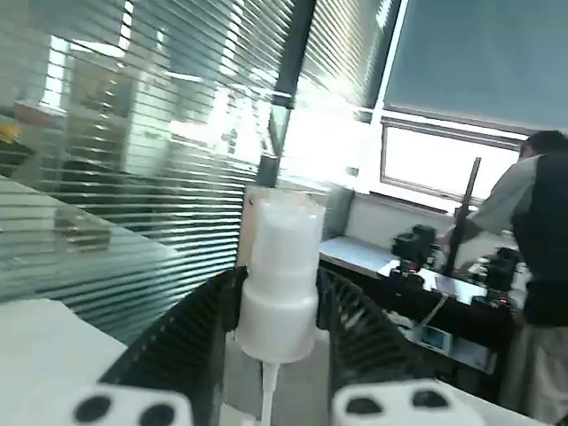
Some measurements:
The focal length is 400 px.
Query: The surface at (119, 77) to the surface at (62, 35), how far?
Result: roughly 11.5 cm
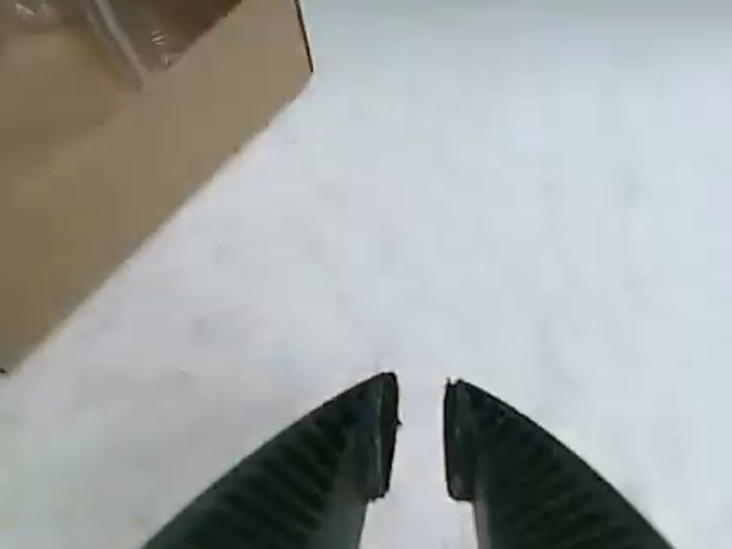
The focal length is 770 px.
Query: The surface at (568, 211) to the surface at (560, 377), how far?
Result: roughly 6.4 cm
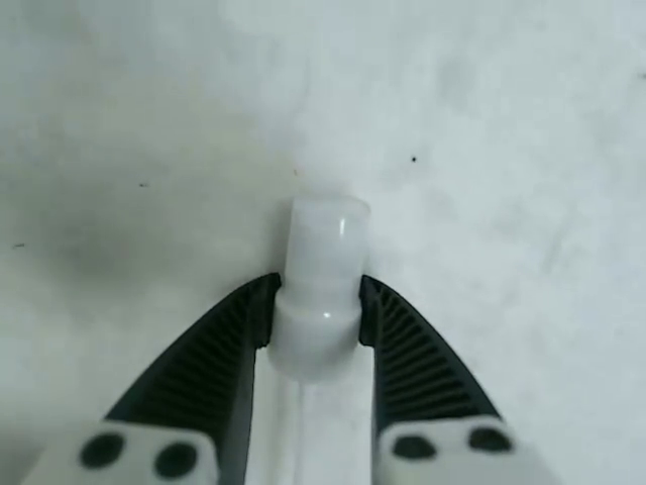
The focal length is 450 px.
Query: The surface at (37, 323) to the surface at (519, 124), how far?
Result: roughly 14.5 cm
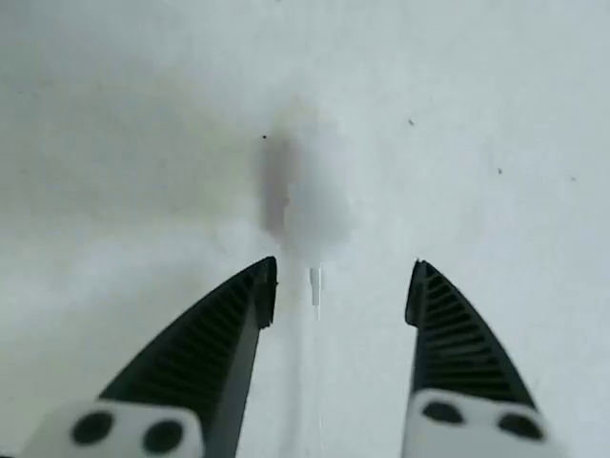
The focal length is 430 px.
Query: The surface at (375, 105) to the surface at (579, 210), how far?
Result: roughly 11.0 cm
